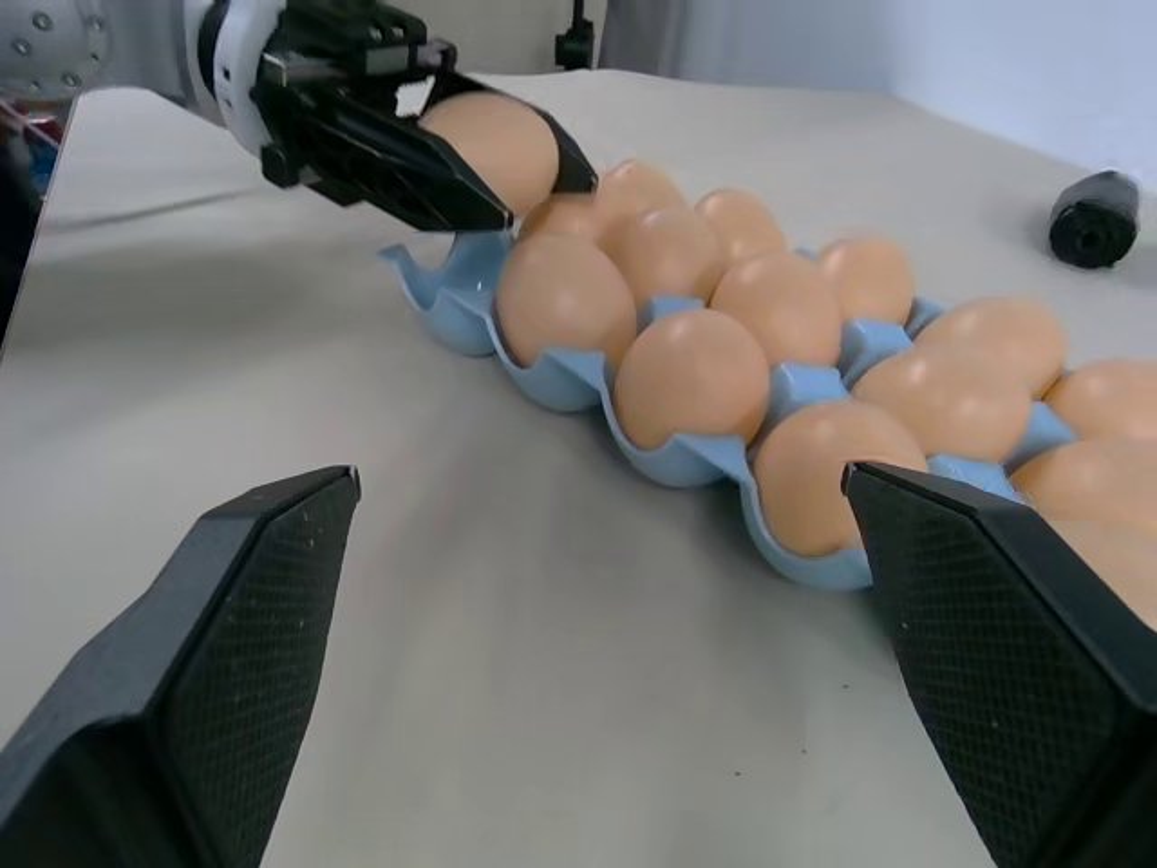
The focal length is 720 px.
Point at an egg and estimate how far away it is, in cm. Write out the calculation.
Pixel: (693, 375)
Endpoints: (616, 383), (767, 372)
Span in the image = sqrt((767 - 616)^2 + (383 - 372)^2) = 151 px
Actual span ≈ 4.0 cm
Distance from the camera = focal length * actual span / span in the image = 720 * 4.0 / 151 = 19.1 cm
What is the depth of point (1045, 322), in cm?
22.6
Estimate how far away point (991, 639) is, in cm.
7.0
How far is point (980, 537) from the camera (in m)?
0.073
